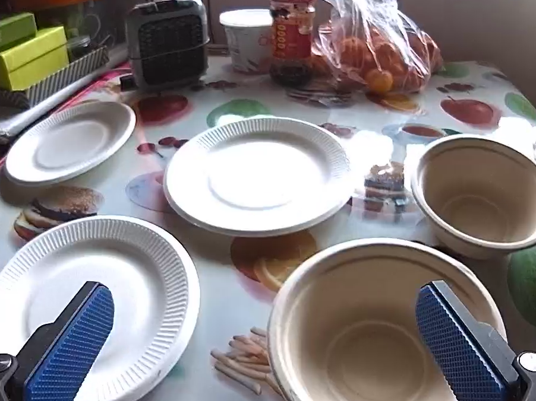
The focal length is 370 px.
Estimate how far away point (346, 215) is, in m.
0.301
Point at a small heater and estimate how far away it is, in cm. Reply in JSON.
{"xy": [169, 43], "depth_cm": 47.9}
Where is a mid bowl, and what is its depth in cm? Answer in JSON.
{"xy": [484, 194], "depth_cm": 29.4}
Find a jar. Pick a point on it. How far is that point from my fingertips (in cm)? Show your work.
Where the fingertips would meet: pixel (264, 280), depth: about 12.9 cm
Jar: pixel (292, 25), depth: about 47.1 cm
Ahead = object depth - fingertip depth = 47.1 - 12.9 = 34.2 cm
Right of the fingertips: about 4.0 cm
Down from the fingertips: about -24.8 cm
Distance = sqrt(ahead^2 + right^2 + down^2) = sqrt(34.2^2 + 4.0^2 + (-24.8)^2) = 42.4 cm
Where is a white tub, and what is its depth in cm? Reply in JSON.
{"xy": [246, 37], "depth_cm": 52.9}
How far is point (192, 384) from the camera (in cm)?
18.8
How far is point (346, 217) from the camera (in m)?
0.298
